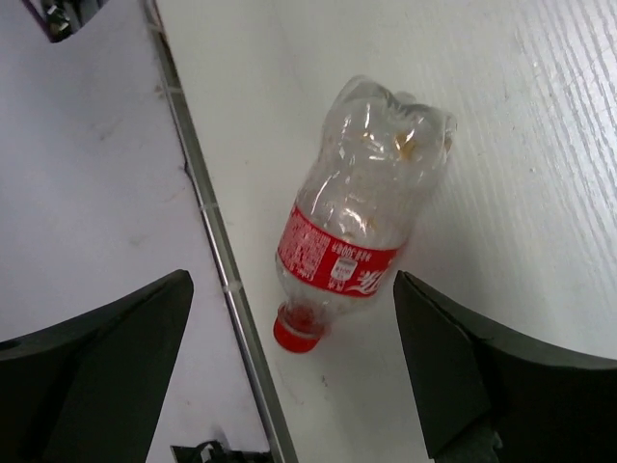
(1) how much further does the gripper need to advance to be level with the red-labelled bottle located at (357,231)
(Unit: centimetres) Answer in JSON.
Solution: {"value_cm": 3.2}
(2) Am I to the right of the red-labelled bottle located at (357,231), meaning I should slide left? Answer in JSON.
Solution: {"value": false}
